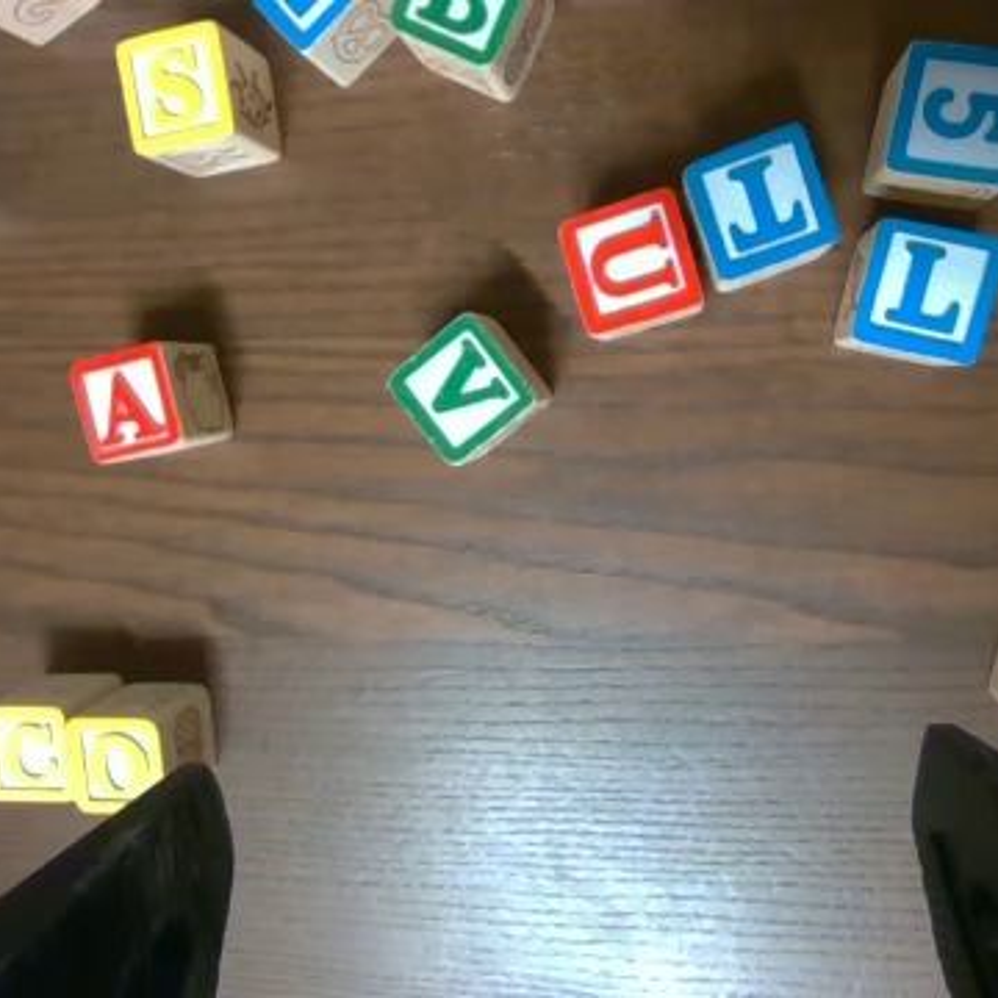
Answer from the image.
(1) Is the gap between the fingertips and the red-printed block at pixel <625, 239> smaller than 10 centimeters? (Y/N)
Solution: N
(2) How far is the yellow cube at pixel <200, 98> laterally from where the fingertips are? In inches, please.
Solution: Close to 3.6 inches to the left.
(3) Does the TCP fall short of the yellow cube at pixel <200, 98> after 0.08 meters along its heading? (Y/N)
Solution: Y
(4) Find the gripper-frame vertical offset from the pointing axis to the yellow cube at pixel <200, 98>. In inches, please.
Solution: Move the gripper 2.7 inches up.
